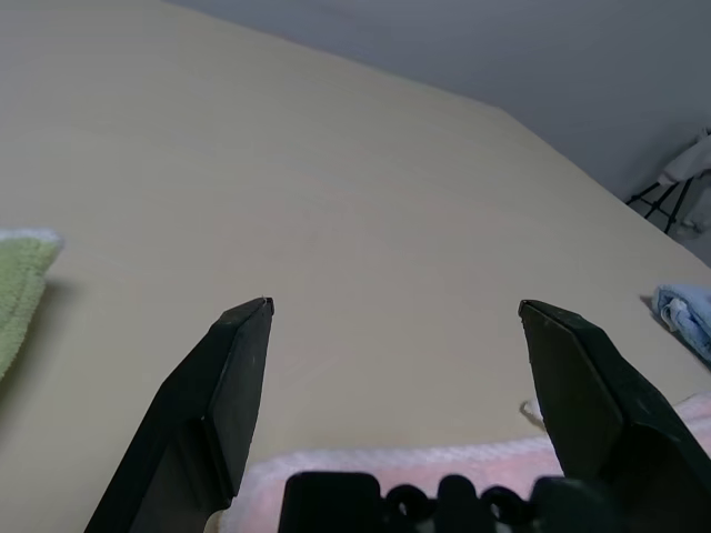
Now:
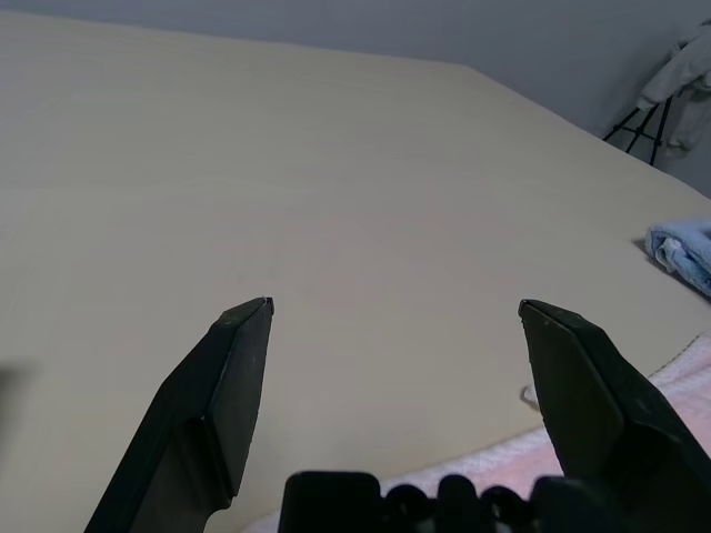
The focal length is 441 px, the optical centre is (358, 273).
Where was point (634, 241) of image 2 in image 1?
[642, 297]
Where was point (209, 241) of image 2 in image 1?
[253, 216]
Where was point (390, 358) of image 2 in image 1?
[406, 350]
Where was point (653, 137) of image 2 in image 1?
[668, 213]
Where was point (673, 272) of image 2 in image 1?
[675, 332]
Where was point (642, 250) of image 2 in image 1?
[648, 306]
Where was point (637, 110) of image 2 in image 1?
[657, 184]
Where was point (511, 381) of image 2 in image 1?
[511, 395]
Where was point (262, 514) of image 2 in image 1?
[278, 457]
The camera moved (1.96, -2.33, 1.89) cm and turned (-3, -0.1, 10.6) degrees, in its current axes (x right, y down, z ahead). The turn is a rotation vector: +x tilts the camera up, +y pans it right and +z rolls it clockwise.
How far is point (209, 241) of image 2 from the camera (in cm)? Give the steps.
Match in image 1: (253, 216)
Lens distortion: small
Without the rotation = (253, 216) rotated by (3, 0.1, -10.6) degrees = (242, 213)
Disparity in x = 242 - 209 = 33 px
Pixels from centre = 242 - 358 = -116 px
Depth = (focal length * move right - pixels from centre * move ahead) / disparity = (441 * 1.96 - (-116) * 1.89) / 33 = (864.36 - (-219.24)) / 33 = 1083.6 / 33 = 32.8 cm
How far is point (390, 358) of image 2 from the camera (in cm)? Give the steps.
Match in image 1: (406, 350)
Lens distortion: small
Without the rotation = (406, 350) rotated by (3, 0.1, -10.6) degrees = (418, 316)
Disparity in y = 316 - 358 = -42 px
Pixels from centre = 316 - 273 = 43 px
Depth = (focal length * move down - pixels from centre * move ahead) / disparity = (441 * (-2.33) - 43 * 1.89) / (-42) = (-1027.53 - 81.27) / (-42) = -1108.8 / (-42) = 26.4 cm
